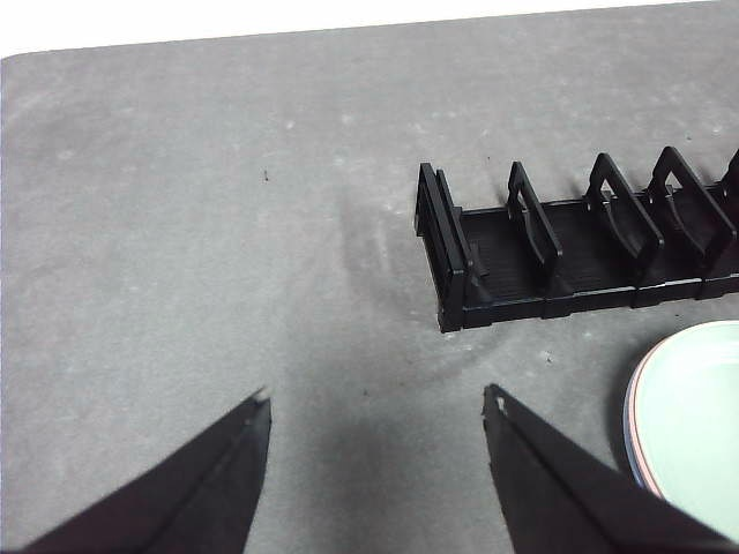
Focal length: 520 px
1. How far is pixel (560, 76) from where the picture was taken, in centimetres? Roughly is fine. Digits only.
65
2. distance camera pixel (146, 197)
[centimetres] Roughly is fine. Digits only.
52
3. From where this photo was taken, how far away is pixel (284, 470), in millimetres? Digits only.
358
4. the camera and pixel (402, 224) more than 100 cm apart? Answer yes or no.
no
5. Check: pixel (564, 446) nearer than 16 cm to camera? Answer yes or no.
yes
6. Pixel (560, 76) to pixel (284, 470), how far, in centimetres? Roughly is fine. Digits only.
55
